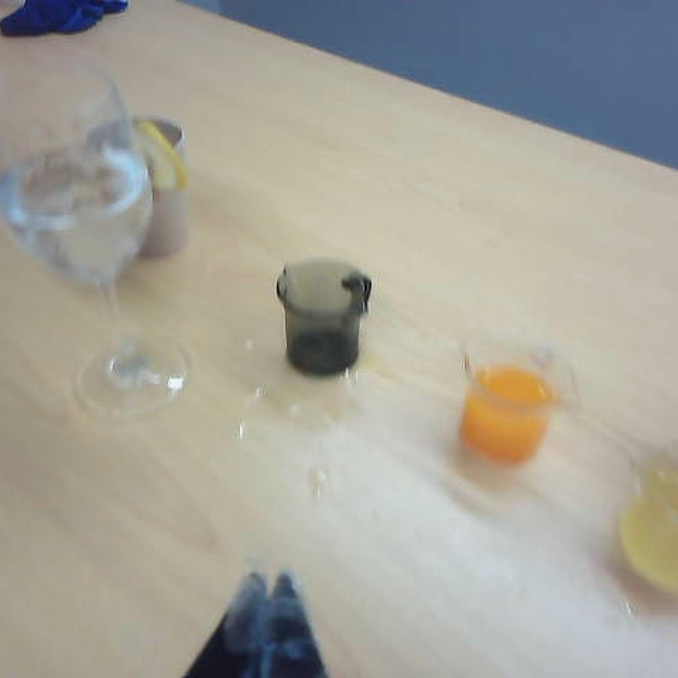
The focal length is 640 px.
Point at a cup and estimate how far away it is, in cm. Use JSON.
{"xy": [325, 293], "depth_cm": 43.7}
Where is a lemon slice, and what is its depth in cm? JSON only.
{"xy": [168, 173], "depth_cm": 45.3}
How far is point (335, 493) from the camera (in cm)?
37.5
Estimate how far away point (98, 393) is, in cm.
42.7
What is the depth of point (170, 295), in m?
0.501
